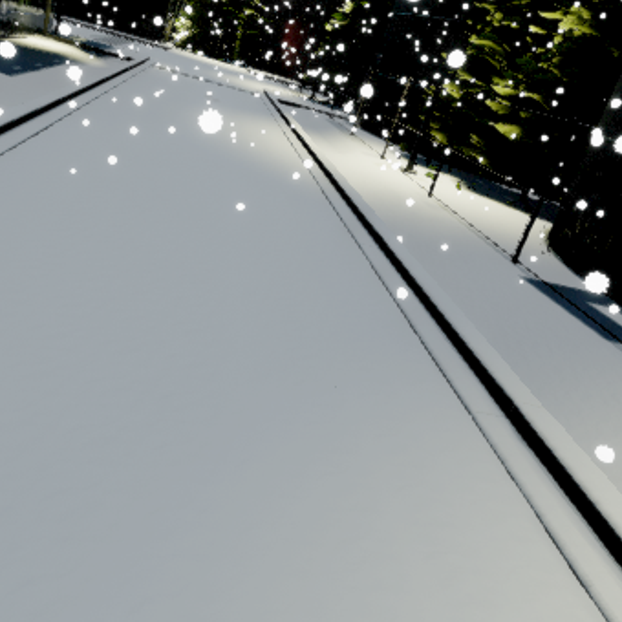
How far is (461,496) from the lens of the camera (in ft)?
17.2

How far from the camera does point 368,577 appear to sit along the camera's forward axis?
4.12 m

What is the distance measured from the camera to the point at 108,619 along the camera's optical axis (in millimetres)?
3229

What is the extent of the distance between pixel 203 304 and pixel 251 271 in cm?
152

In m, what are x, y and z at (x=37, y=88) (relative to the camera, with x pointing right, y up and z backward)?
(-8.47, 6.87, -16.57)

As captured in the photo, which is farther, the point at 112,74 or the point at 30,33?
the point at 30,33

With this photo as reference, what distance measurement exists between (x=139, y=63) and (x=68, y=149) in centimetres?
2112

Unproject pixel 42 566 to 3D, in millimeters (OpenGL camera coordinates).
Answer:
(-1495, -1389, -3330)

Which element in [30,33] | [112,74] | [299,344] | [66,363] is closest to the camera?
[66,363]

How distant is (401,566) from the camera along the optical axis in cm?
434

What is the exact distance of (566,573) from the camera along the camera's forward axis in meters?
4.86

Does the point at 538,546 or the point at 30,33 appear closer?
the point at 538,546

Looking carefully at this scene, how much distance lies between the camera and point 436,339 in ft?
25.9

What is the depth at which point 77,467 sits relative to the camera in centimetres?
401

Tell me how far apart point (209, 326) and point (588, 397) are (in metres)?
5.02

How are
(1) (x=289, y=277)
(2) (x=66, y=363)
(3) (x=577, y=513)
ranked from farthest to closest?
(1) (x=289, y=277) → (3) (x=577, y=513) → (2) (x=66, y=363)

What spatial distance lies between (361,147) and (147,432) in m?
21.1

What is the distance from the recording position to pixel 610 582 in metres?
4.80

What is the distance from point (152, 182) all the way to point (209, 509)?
783 cm

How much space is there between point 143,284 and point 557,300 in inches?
308

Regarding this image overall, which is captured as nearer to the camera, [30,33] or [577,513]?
[577,513]

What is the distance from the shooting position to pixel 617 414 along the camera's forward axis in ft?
25.9

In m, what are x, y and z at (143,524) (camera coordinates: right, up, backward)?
(-1.07, -1.31, -3.82)
